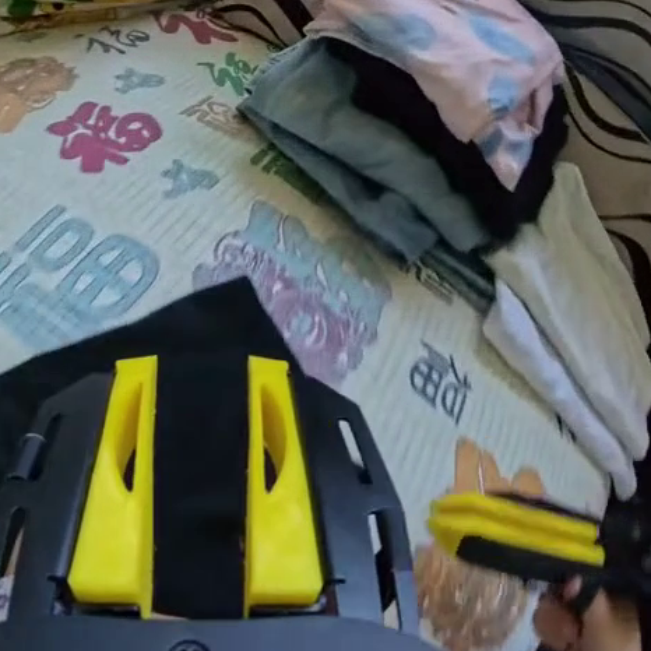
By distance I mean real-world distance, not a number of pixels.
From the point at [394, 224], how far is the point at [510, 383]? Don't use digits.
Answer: Twenty-two centimetres.
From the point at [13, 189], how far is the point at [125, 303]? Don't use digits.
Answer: Twenty centimetres.
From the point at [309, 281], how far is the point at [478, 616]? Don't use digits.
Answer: Thirty-seven centimetres.
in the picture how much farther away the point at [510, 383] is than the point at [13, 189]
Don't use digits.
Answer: Thirteen centimetres.
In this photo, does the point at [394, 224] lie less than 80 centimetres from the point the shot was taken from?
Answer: Yes.
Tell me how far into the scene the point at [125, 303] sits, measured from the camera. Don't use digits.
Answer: Thirty-one centimetres.
